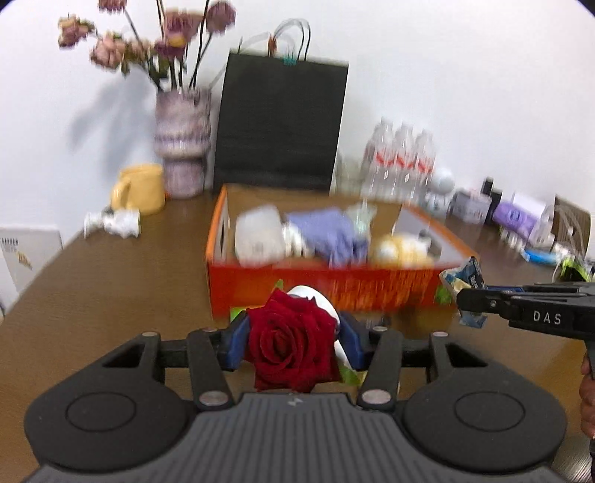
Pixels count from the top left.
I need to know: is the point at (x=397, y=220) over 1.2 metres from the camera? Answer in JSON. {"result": false}
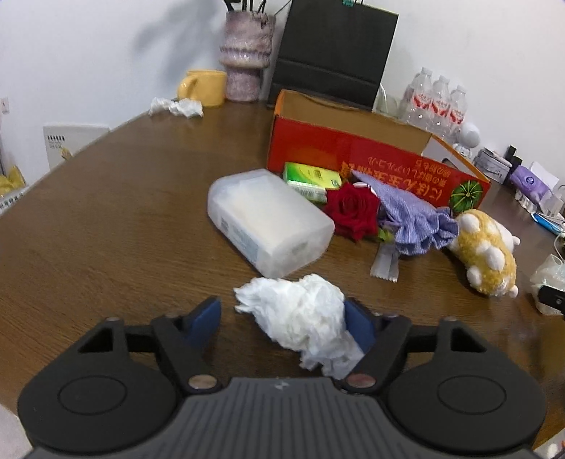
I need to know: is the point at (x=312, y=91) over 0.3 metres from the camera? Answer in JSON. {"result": true}
